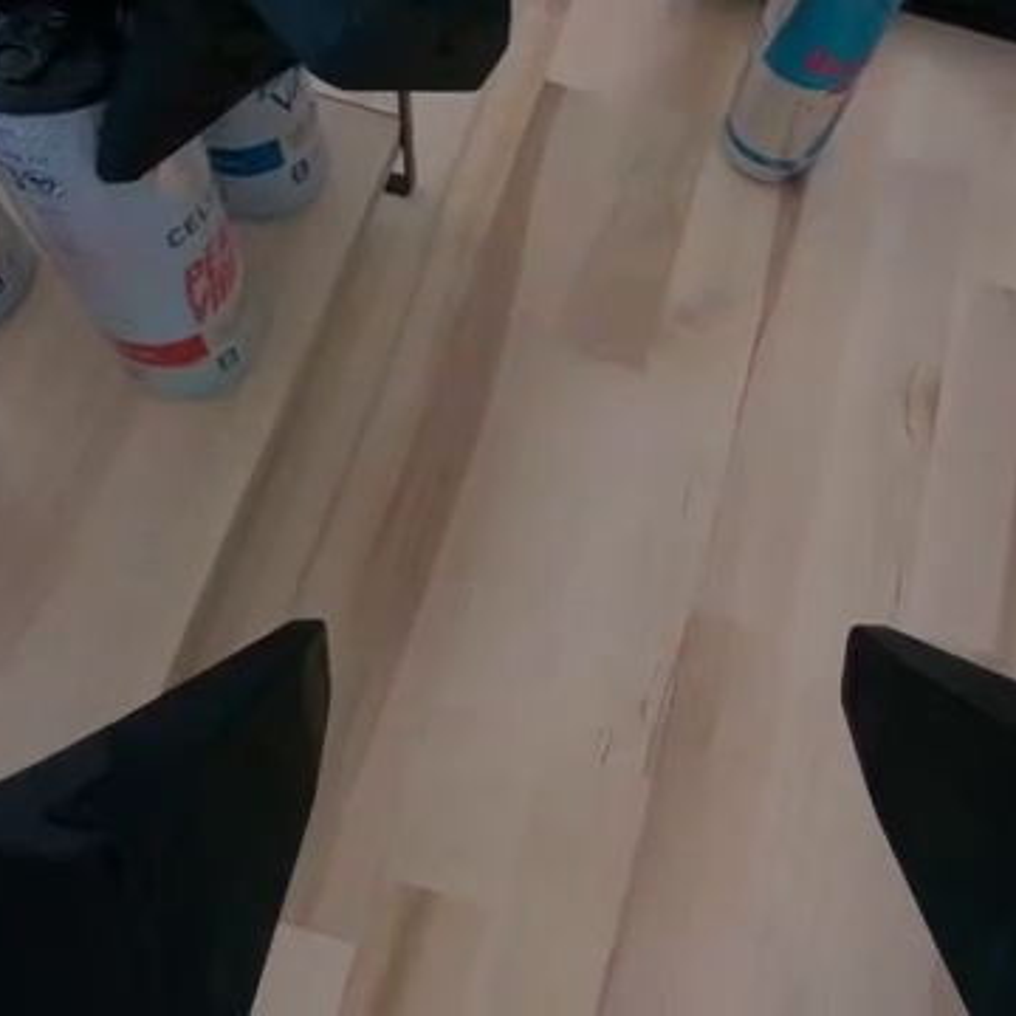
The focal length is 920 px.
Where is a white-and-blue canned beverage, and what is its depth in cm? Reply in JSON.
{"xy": [800, 71], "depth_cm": 39.8}
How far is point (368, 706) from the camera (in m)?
0.37
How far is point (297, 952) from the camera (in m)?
0.34
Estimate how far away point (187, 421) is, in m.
0.36
